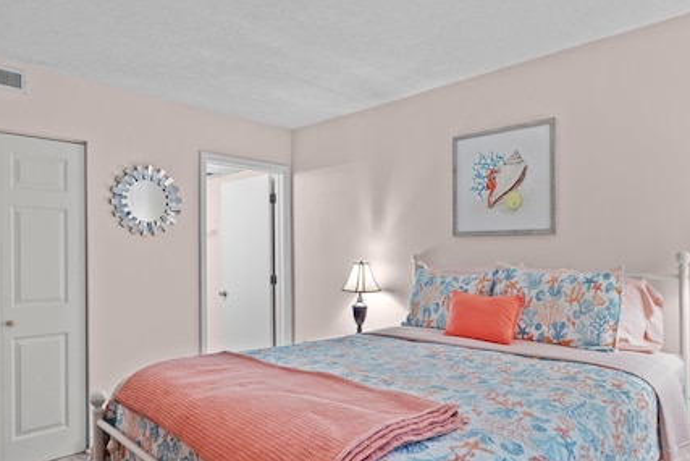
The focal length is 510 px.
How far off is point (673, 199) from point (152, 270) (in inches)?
125

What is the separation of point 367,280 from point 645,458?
2.16 meters

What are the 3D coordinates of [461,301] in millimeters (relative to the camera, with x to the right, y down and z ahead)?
(614, 379, 2659)

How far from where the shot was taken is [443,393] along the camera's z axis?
5.32 feet

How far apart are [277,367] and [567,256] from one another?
1.81 m

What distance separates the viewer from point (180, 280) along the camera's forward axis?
146 inches

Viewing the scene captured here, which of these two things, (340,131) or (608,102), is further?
(340,131)

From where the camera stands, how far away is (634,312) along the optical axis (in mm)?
2404

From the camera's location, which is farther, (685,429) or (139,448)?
(685,429)

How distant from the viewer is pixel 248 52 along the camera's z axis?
2880mm

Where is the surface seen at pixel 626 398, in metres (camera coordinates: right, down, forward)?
(0.96, 0.58, 1.72)

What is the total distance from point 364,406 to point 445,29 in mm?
1990

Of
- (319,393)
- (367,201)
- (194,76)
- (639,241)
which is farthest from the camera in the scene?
(367,201)

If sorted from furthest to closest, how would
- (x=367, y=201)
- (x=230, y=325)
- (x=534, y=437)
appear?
(x=230, y=325) > (x=367, y=201) > (x=534, y=437)

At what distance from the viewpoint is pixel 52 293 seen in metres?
3.09

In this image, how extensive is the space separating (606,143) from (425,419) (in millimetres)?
2093

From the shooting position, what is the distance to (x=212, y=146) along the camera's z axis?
3.95 m

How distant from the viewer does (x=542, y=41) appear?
275 cm

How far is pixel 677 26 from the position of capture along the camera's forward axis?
2498 millimetres

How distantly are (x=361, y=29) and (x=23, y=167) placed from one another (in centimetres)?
212

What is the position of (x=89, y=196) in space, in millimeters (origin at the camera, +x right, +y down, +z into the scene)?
(-1649, -215, 3266)

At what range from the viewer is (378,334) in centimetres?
281

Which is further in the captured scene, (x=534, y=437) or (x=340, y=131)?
(x=340, y=131)
